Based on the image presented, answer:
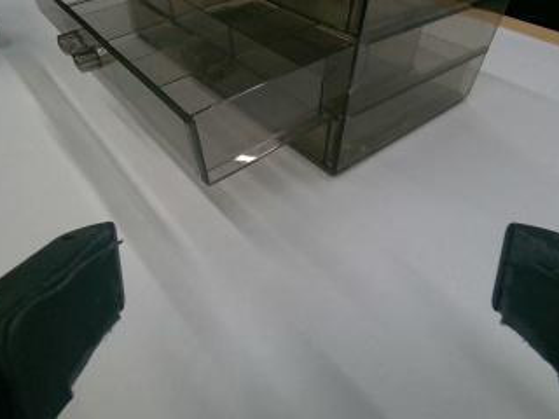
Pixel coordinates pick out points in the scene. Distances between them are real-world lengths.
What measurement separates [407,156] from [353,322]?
111mm

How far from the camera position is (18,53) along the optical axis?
0.295m

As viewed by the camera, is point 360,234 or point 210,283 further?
point 360,234

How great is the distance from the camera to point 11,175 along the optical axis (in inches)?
7.64

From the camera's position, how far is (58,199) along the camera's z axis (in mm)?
183

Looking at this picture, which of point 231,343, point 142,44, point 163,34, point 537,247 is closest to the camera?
point 537,247

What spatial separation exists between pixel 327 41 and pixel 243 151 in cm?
6.1

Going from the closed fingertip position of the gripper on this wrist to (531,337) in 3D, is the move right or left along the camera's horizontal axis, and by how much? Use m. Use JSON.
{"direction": "right", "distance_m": 0.044}

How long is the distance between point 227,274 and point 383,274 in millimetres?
64

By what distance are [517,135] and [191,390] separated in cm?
23.2

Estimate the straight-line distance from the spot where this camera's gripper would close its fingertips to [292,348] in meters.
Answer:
0.048

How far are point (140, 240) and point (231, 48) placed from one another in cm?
12.3

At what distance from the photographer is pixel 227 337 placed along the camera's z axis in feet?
0.446

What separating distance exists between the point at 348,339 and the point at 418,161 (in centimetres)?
11.7

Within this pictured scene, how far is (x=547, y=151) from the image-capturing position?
22.3cm

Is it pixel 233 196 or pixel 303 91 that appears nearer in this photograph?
pixel 303 91

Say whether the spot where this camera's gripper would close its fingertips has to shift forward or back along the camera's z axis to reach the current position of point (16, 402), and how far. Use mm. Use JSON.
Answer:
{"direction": "back", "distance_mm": 58}

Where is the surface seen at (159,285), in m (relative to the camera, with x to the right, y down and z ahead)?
(-0.048, 0.030, 0.150)

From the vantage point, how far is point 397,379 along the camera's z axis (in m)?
0.127

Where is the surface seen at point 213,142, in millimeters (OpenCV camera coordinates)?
(-24, -25, 138)

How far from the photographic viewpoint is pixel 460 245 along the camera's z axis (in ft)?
0.556

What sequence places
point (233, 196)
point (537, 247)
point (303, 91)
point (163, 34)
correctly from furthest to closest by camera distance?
point (163, 34) → point (233, 196) → point (303, 91) → point (537, 247)

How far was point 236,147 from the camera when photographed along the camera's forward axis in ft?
0.486

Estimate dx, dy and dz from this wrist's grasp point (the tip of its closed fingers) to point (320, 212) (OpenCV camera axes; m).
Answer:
(0.012, -0.005, 0.069)

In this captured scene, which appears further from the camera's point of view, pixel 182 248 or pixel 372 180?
pixel 372 180

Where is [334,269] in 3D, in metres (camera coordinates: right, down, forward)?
(0.023, 0.025, 0.158)

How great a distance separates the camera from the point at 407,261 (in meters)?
0.162
